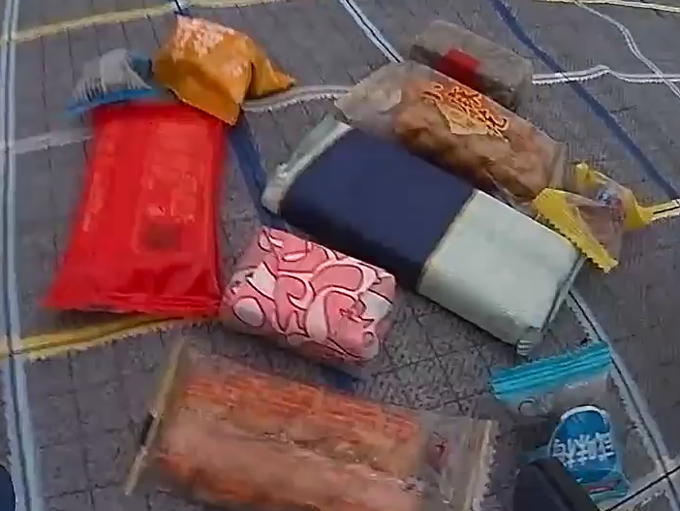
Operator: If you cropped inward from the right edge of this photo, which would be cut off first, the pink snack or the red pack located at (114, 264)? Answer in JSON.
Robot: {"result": "the pink snack"}
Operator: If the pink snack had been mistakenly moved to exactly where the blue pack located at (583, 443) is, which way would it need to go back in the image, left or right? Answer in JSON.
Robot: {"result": "left"}
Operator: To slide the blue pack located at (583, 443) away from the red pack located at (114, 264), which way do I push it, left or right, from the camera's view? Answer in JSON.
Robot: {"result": "right"}
